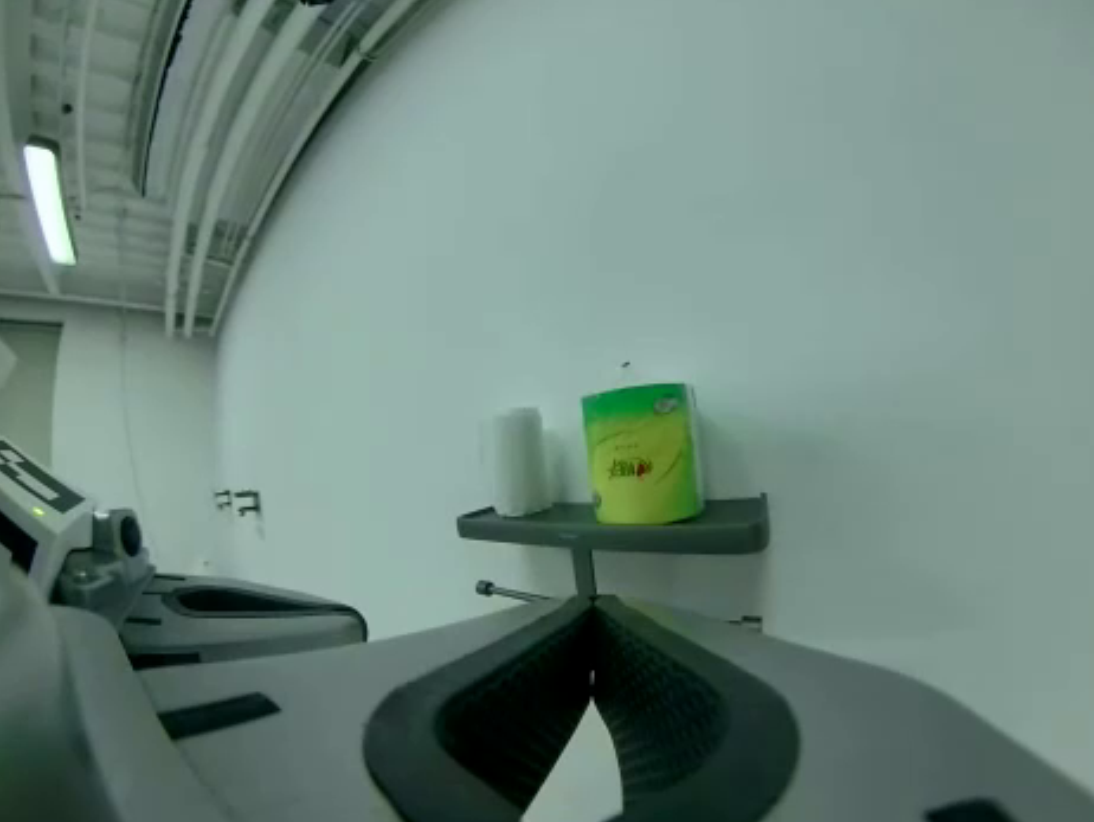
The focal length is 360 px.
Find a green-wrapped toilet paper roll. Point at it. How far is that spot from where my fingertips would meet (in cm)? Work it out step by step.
Where the fingertips would meet: pixel (575, 579), depth ≈ 10.7 cm
Green-wrapped toilet paper roll: pixel (640, 429), depth ≈ 25.4 cm
Forward = object depth - fingertip depth = 25.4 - 10.7 = 14.7 cm
Right of the fingertips ≈ 3.8 cm
Down from the fingertips ≈ -4.0 cm
Straight-line distance = sqrt(forward^2 + right^2 + down^2) = sqrt(14.7^2 + 3.8^2 + (-4.0)^2) = 15.7 cm
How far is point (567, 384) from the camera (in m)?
0.39
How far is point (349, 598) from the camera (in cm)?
70.1
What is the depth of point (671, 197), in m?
0.33
